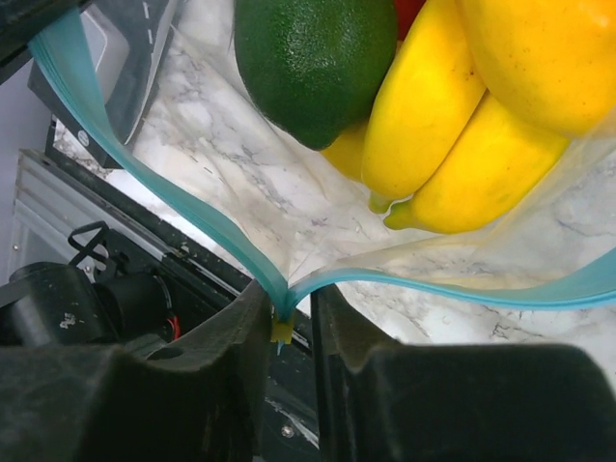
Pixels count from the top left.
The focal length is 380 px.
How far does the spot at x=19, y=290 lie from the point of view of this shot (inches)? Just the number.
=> 10.7
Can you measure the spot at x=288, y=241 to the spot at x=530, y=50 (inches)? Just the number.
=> 9.5
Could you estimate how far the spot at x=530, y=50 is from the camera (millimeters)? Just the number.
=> 90
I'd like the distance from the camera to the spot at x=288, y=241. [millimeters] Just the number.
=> 315
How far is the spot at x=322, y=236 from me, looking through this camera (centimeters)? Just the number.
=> 29.9
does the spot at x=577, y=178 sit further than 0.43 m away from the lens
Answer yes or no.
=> no
